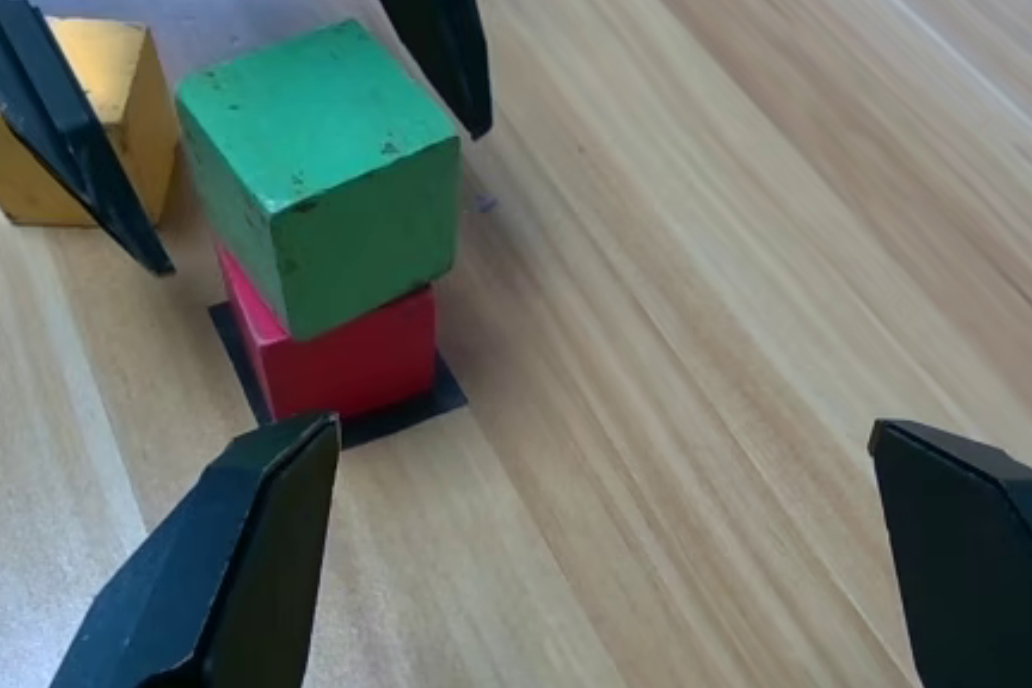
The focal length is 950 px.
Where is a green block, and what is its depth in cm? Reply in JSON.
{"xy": [326, 158], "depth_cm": 17.0}
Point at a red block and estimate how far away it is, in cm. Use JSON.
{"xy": [366, 366], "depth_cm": 21.7}
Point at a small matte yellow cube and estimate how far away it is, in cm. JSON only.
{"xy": [113, 56], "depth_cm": 23.8}
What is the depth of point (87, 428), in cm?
22.5
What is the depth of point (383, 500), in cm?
22.2
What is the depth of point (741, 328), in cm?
26.0
